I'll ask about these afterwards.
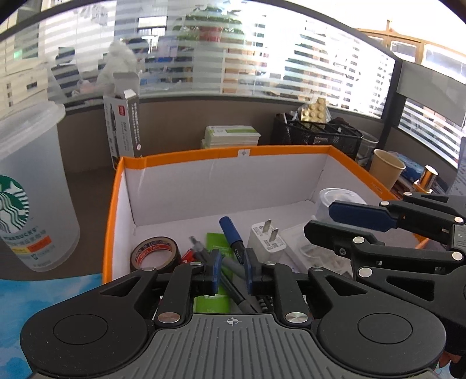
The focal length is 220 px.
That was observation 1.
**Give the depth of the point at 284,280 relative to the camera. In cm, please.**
8.3 centimeters.

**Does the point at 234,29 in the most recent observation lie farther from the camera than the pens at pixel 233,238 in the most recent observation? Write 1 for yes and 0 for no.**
1

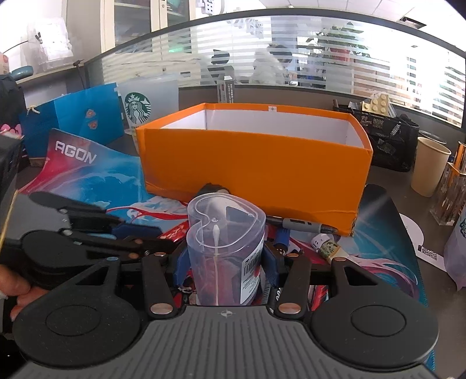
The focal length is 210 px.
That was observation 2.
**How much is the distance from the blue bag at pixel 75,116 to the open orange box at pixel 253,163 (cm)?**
53.3 centimeters.

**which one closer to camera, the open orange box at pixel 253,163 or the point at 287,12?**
The open orange box at pixel 253,163.

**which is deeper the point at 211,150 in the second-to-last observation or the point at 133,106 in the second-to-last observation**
The point at 133,106 in the second-to-last observation.

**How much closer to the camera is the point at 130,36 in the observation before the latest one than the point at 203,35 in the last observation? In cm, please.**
25.6 centimeters.

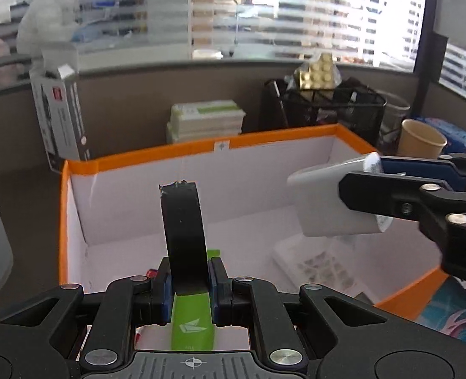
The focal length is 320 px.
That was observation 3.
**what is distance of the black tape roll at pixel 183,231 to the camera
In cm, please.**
12.0 centimeters.

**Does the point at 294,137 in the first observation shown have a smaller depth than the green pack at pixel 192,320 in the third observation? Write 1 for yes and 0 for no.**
0

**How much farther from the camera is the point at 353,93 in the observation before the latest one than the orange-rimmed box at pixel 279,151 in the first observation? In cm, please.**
15.2 centimeters.

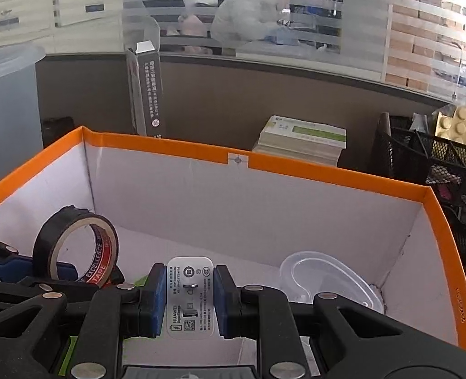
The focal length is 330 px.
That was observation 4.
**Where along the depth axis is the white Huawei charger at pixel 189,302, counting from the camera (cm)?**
13.0 centimeters.

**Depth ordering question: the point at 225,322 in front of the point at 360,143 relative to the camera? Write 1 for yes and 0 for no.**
1

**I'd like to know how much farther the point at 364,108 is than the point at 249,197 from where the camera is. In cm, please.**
11.0 centimeters.

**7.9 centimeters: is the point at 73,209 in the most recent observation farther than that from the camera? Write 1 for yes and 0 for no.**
1

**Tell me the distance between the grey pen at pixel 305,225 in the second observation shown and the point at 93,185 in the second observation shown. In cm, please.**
36.9 centimeters.

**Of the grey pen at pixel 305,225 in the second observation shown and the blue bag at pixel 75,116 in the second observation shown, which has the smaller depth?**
The grey pen.

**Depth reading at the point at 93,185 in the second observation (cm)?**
36.3 centimeters.

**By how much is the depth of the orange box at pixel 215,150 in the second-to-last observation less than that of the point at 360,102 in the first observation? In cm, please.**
17.9 centimeters.

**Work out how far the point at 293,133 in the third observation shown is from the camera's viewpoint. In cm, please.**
31.7 centimeters.

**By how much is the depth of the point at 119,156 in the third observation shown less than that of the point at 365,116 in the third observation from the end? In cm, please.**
10.1 centimeters.

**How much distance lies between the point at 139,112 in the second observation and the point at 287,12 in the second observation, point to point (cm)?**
44.1 centimeters.

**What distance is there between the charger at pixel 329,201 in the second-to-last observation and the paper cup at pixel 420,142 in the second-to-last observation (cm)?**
32.4 centimeters.

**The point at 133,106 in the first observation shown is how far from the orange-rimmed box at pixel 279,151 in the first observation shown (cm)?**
22.5 centimeters.

